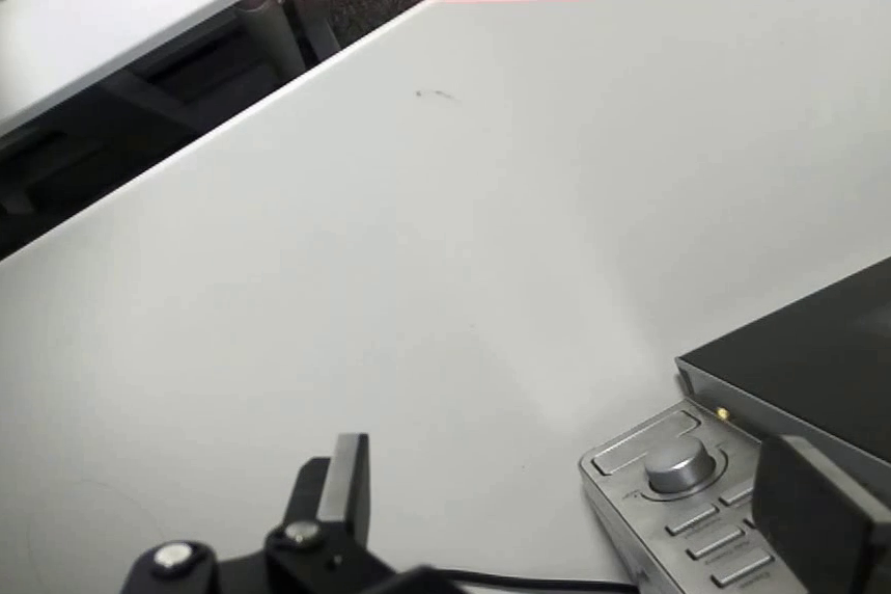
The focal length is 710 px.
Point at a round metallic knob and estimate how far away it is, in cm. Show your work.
Position in the image: (680, 463)
Endpoints: (648, 476), (708, 454)
Apparent span = √((708 − 648)² + (476 − 454)²) = 64 px
Actual span ≈ 3.0 cm
Depth = focal length × actual span / apparent span = 710 × 3.0 / 64 = 33.3 cm
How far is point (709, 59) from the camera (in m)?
0.40
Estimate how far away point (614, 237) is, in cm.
41.3
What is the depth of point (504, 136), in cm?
39.6
